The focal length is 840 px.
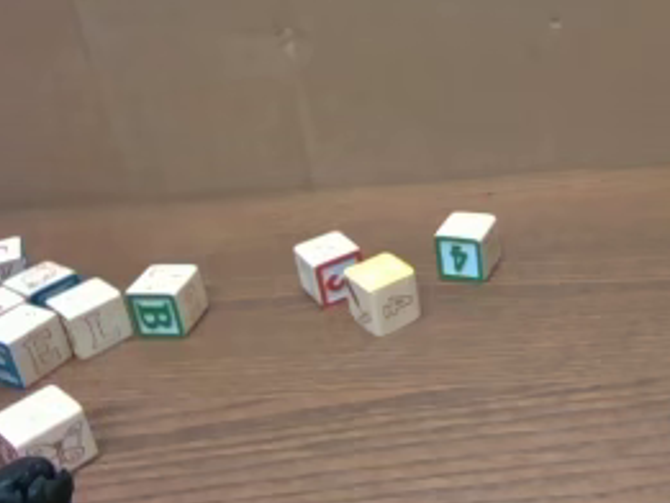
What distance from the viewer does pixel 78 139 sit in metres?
0.690

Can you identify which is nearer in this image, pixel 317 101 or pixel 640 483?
pixel 640 483

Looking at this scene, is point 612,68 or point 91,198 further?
point 91,198

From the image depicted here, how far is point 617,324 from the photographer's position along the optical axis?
16.83 inches

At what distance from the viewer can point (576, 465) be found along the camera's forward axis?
347 millimetres

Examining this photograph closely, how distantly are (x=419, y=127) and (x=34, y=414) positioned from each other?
0.333 metres

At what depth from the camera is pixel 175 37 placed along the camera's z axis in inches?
24.71

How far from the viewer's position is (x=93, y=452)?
41.9 centimetres

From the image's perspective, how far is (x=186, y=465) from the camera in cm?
40.2

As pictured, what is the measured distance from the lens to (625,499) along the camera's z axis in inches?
12.80

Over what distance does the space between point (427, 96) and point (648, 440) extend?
1.096 ft

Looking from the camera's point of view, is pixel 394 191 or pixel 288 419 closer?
pixel 288 419

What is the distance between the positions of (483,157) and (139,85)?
26.1 cm

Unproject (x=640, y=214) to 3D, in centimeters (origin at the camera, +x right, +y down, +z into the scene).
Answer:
(20.3, -2.4, 53.0)

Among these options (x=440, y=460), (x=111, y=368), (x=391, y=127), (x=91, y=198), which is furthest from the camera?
(x=91, y=198)

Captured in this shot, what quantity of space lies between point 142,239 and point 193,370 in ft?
0.617

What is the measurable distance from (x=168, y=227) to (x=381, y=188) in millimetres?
156

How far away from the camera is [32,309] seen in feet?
1.616

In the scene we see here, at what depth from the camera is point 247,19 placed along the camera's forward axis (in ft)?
1.999

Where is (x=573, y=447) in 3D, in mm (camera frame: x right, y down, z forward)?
(104, 86, 356)

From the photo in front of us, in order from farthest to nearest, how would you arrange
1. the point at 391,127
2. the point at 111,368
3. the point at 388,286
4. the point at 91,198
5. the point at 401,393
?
the point at 91,198, the point at 391,127, the point at 111,368, the point at 388,286, the point at 401,393

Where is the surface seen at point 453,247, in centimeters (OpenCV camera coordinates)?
(7.0, -0.2, 48.8)

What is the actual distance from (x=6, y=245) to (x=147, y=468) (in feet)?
0.782
